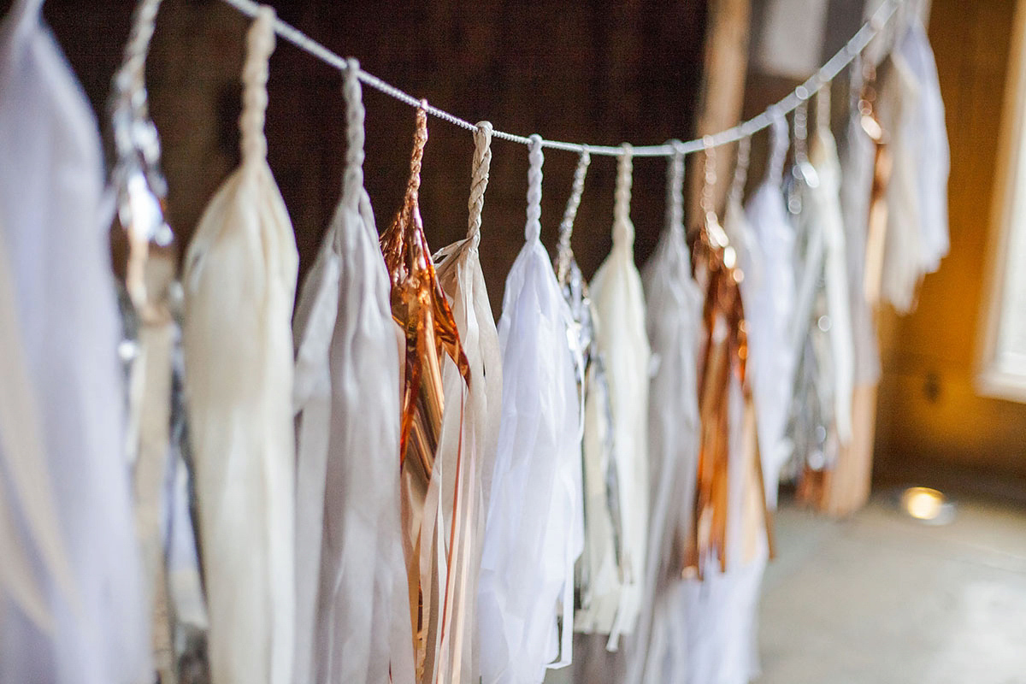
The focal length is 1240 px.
How far into the scene is the rose gold metallic tassel at <717, 399>, counting from the camera? No need to be exact. Reply in plain English. -> That's 95 cm.
How far would I have to move to get from the rose gold metallic tassel at <717, 399> to the white tissue paper tassel at <627, 395> in a straight line? No need to be exact. Reply in plain English. -> Best guess: 11 cm.
How long does the white tissue paper tassel at <627, 395> measure from end to end? No need to be exact. Reply in plain English. -> Estimated 34 cm.
Need to know how long the rose gold metallic tassel at <717, 399> is before moving on. No need to be exact. Reply in plain English. -> Maybe 32 cm.
From where this photo was taken, how far away is the white tissue paper tassel at <627, 395>? No need to be exact. Reply in plain English. -> About 86 cm from the camera.
